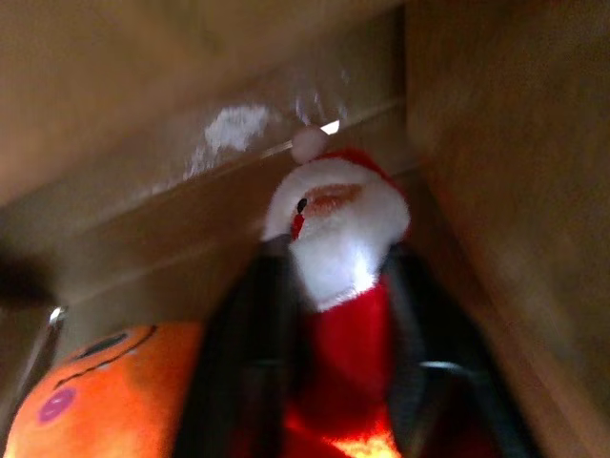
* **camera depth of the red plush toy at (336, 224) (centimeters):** 8.3
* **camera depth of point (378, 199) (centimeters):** 8.8
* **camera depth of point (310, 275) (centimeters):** 8.1
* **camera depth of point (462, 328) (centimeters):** 6.9
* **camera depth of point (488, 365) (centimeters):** 6.2
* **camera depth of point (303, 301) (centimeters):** 8.5
